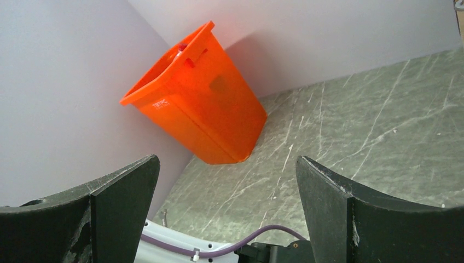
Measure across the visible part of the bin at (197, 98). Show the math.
Real size ≈ 48.1 cm
Edges: (161, 57), (254, 147)
Apparent size = √((254 - 161)² + (147 - 57)²) = 129 px
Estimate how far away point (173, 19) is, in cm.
93.1
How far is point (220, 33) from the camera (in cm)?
87.9
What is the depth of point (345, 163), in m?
0.546
